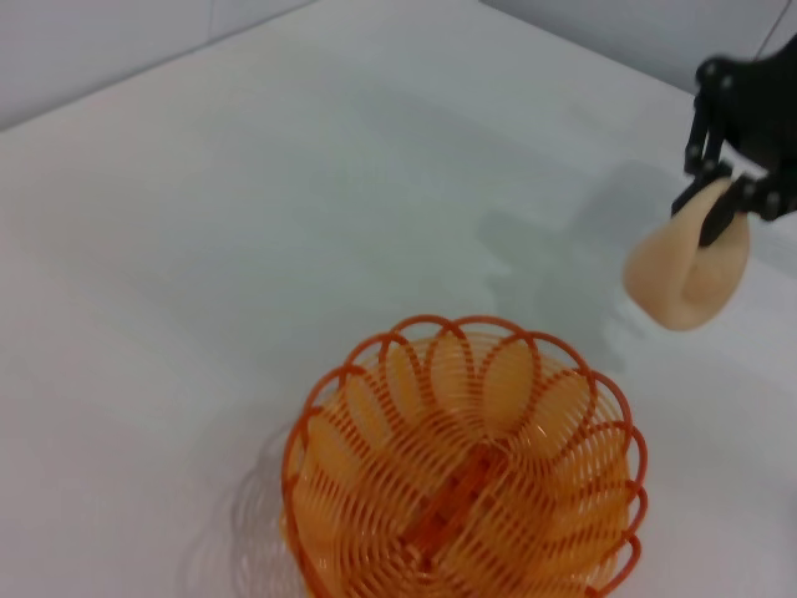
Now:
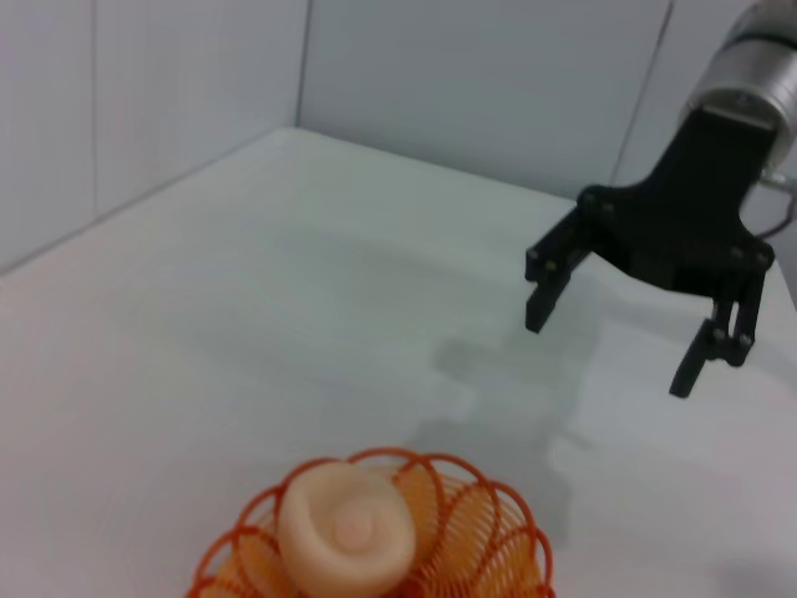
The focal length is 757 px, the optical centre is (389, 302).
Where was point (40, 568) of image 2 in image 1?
[147, 367]
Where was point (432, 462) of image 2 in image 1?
[536, 341]
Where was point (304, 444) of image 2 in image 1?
[400, 300]
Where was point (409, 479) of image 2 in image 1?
[508, 351]
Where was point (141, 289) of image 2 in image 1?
[253, 117]
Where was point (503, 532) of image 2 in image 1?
[595, 422]
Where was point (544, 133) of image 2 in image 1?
[685, 23]
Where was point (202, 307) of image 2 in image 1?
[311, 146]
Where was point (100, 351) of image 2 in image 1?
[211, 172]
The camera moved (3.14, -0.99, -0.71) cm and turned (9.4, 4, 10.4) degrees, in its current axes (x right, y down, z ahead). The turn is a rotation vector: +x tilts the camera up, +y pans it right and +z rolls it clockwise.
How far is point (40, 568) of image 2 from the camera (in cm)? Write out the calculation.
Same point in image 1: (147, 367)
Lens distortion: small
Corrected for the turn = (147, 367) rotated by (-9.4, -4, -10.4) degrees = (107, 549)
Disparity in x = 107 - 40 = 67 px
Pixels from centre = 107 - 389 = -282 px
Depth = (focal length * move right - pixels from centre * move ahead) / disparity = (757 * 3.14 - (-282) * (-0.71)) / 67 = (2376.98 - 200.22) / 67 = 2176.76 / 67 = 32.5 cm
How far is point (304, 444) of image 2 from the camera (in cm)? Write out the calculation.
Same point in image 1: (400, 300)
Lens distortion: small
Corrected for the turn = (400, 300) rotated by (-9.4, -4, -10.4) degrees = (358, 428)
Disparity in x = 358 - 304 = 54 px
Pixels from centre = 358 - 389 = -31 px
Depth = (focal length * move right - pixels from centre * move ahead) / disparity = (757 * 3.14 - (-31) * (-0.71)) / 54 = (2376.98 - 22.01) / 54 = 2354.97 / 54 = 43.6 cm
